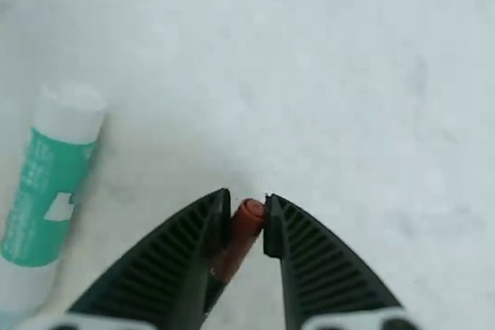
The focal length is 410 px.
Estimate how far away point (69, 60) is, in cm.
16.5
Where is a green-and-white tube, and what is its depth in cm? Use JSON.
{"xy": [71, 109], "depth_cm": 15.1}
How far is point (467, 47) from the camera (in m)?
0.161
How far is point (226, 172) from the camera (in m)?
0.178
